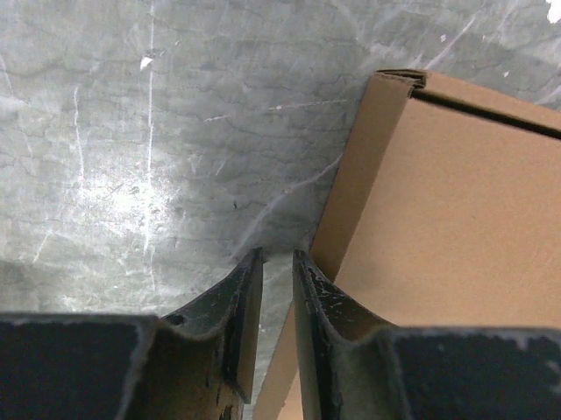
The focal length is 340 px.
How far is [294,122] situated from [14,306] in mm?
139

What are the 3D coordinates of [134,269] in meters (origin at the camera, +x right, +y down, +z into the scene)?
(-0.061, 0.024, 0.145)

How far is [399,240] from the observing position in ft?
0.405

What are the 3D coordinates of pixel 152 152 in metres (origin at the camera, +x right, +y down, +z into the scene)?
(-0.045, -0.021, 0.123)

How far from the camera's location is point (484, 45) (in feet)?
0.415

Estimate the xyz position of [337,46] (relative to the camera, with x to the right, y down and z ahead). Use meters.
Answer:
(0.020, -0.057, 0.117)

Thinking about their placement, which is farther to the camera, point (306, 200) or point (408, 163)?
point (306, 200)

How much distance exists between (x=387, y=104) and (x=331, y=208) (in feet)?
0.152

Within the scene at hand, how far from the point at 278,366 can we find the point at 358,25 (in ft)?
0.512

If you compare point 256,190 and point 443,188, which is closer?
point 443,188

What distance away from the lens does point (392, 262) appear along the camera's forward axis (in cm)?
12.8

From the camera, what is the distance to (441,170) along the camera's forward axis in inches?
4.49

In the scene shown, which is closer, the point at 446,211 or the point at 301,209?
the point at 446,211

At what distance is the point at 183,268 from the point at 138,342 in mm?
120

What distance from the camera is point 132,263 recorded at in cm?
14.4

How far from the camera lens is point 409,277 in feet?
0.435

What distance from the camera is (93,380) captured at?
0.104ft

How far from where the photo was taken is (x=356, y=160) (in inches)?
4.91

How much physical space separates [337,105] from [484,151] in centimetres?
5.3

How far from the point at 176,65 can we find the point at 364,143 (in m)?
0.068

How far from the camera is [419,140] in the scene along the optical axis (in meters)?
0.108
